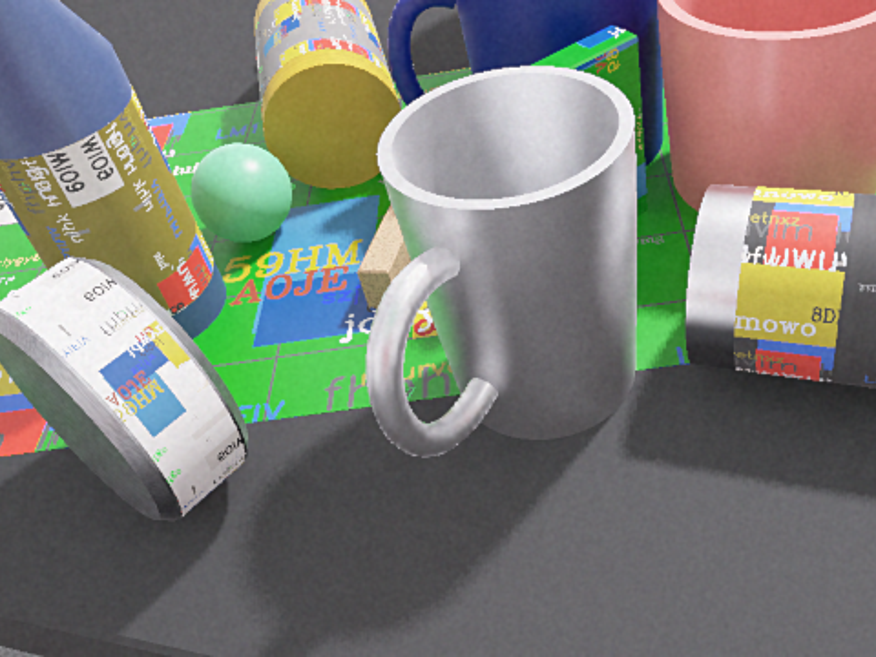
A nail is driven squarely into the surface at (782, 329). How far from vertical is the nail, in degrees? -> 77 degrees.
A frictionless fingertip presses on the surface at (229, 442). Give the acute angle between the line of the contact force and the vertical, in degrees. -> 80 degrees.
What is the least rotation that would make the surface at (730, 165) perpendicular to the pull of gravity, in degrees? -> 87 degrees.
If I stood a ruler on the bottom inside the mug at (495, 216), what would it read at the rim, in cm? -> 9 centimeters.
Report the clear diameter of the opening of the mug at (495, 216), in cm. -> 7 centimeters.
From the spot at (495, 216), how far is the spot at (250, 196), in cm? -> 18 centimeters.
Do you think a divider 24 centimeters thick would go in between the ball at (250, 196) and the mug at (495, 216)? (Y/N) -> N.
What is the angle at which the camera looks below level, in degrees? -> 42 degrees.
